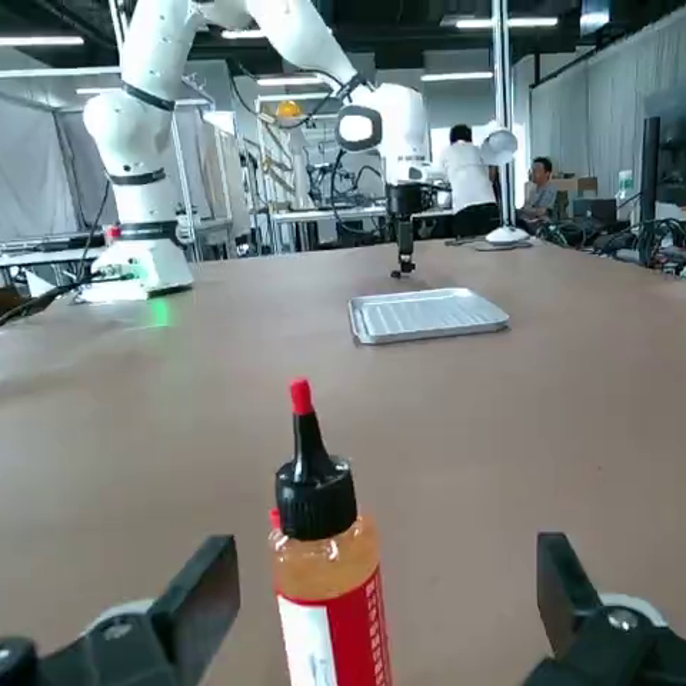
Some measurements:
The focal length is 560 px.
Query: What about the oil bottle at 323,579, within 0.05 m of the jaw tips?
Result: Yes.
